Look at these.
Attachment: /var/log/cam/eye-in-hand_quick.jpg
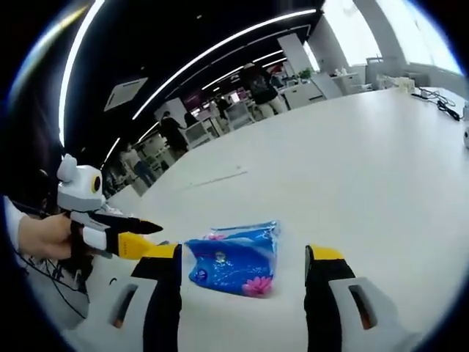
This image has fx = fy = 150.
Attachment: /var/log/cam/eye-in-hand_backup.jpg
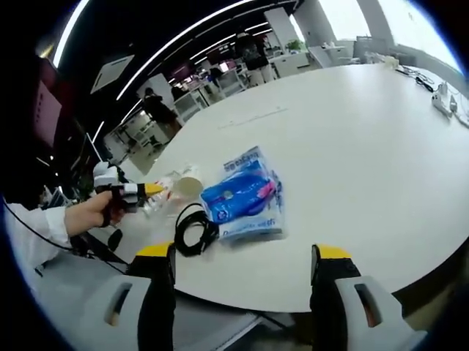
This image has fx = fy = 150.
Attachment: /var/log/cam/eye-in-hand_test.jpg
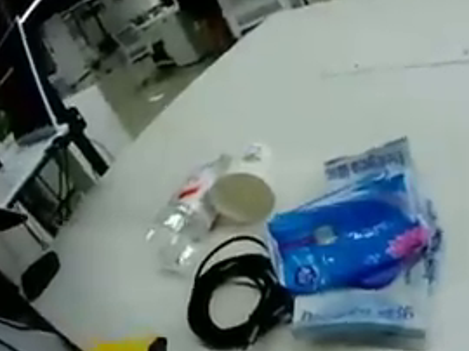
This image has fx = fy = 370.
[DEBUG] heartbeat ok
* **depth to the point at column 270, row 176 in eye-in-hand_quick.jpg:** 348 millimeters.
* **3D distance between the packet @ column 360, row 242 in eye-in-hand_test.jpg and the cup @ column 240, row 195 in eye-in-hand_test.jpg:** 154 millimeters.
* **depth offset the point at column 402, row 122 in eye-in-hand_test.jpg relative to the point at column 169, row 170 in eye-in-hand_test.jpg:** -213 millimeters.
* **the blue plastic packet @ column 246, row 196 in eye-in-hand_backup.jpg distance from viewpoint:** 279 millimeters.
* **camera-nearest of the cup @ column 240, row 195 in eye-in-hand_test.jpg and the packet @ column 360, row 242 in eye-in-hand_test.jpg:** The packet.
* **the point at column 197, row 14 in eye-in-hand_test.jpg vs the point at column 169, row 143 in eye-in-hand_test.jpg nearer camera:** The point at column 169, row 143 in eye-in-hand_test.jpg.
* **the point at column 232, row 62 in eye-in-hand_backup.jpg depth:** 2672 millimeters.
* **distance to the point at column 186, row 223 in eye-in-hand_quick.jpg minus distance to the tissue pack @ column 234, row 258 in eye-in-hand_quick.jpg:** 152 millimeters.
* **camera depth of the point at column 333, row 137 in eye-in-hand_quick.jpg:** 358 millimeters.
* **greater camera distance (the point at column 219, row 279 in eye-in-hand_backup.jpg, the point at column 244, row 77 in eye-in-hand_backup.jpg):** The point at column 244, row 77 in eye-in-hand_backup.jpg.
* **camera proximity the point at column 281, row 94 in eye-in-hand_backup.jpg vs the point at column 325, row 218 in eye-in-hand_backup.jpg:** The point at column 325, row 218 in eye-in-hand_backup.jpg.
